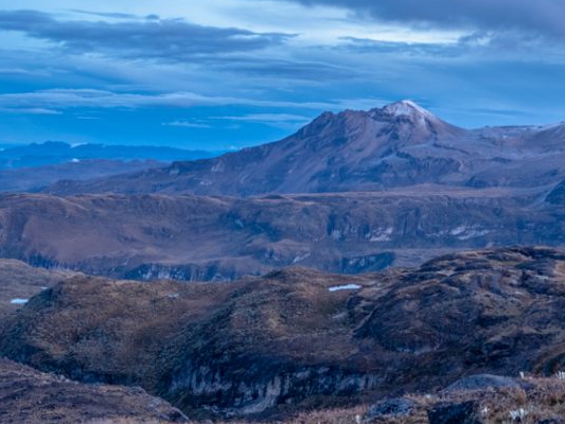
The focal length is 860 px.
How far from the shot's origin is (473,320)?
229 feet

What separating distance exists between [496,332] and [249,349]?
20.7 m

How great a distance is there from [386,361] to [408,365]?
6.63 feet

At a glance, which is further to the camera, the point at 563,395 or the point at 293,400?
the point at 293,400

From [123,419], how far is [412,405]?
515 inches

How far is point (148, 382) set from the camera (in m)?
74.4

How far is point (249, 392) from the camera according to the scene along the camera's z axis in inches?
2672

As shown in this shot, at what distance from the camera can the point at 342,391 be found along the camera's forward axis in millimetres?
62829

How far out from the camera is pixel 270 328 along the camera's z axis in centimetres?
7692

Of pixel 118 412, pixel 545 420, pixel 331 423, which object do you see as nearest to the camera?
pixel 545 420

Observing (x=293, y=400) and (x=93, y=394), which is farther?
(x=293, y=400)

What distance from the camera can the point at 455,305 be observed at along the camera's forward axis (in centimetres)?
7336

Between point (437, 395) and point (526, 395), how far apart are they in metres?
3.87

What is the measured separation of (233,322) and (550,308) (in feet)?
92.9

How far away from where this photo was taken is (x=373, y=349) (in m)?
67.3

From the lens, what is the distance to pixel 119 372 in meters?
75.6

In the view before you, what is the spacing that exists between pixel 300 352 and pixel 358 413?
48.3 meters

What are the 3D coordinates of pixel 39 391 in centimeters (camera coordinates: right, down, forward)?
(-1043, 777, 3710)

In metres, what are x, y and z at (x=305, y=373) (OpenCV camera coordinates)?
(1.81, 12.55, 65.73)

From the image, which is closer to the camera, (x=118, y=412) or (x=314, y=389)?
(x=118, y=412)

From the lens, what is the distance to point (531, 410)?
53.1 ft

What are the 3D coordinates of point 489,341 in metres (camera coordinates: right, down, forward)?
(15.24, 9.58, 61.97)

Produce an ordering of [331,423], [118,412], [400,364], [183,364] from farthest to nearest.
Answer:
1. [183,364]
2. [400,364]
3. [118,412]
4. [331,423]
